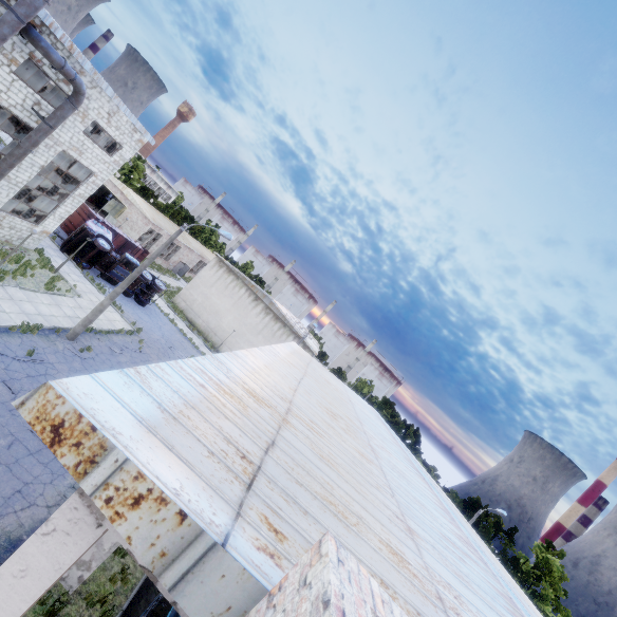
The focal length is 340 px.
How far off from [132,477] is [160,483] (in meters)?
0.18

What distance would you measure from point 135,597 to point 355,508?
10.8m

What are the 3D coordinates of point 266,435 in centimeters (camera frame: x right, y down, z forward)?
(-55, 165, 442)

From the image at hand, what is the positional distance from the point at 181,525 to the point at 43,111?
22875mm

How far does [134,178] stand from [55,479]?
57.6m

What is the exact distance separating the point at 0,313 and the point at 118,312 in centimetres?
1041

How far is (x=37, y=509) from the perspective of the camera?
10372mm

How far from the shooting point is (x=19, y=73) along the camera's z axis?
23968 millimetres

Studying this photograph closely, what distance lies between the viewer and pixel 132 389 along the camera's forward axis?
3.03 meters

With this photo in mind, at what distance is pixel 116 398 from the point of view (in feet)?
8.96

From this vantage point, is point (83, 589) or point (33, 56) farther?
point (33, 56)

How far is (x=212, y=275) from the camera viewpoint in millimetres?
40196

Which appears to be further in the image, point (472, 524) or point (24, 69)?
point (472, 524)

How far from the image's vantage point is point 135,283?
3031 cm

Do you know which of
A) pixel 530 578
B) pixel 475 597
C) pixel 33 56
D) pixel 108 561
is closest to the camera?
pixel 475 597

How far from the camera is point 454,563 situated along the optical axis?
5.56 m

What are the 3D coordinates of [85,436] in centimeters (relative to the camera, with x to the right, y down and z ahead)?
(-151, 86, 228)

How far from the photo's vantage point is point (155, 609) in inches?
377

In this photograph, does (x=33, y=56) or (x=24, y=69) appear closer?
(x=33, y=56)

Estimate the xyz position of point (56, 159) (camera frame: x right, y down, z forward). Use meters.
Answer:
(-17.76, -10.54, 23.29)

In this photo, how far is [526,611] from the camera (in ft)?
20.4

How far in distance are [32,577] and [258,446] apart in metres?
2.09

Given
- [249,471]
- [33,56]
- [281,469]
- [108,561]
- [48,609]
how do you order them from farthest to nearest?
[33,56] → [108,561] → [48,609] → [281,469] → [249,471]
